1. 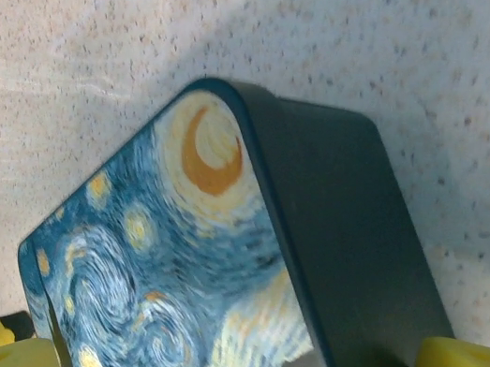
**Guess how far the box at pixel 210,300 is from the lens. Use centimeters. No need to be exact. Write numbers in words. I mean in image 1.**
Nine centimetres.

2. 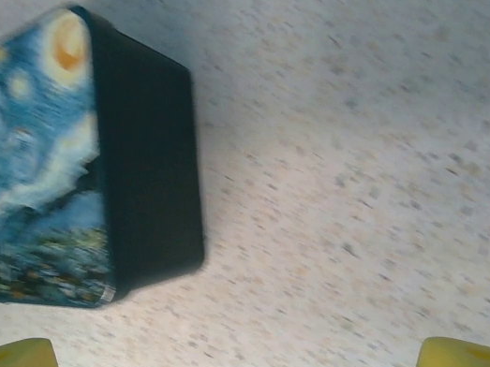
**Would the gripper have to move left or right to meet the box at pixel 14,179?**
Left.

